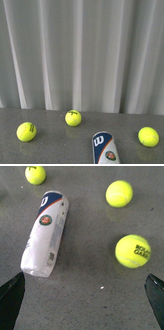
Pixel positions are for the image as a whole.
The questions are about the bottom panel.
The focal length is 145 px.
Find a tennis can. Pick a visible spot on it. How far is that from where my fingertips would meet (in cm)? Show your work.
Where the fingertips would meet: at (81, 277), depth: about 10.0 cm
Tennis can: at (47, 235), depth: about 32.0 cm
Ahead = object depth - fingertip depth = 32.0 - 10.0 = 22.0 cm
Right of the fingertips: about -5.9 cm
Down from the fingertips: about -4.4 cm
Distance = sqrt(ahead^2 + right^2 + down^2) = sqrt(22.0^2 + (-5.9)^2 + (-4.4)^2) = 23.2 cm
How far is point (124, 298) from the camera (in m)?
0.290
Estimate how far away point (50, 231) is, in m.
0.326
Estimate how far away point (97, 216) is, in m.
0.403
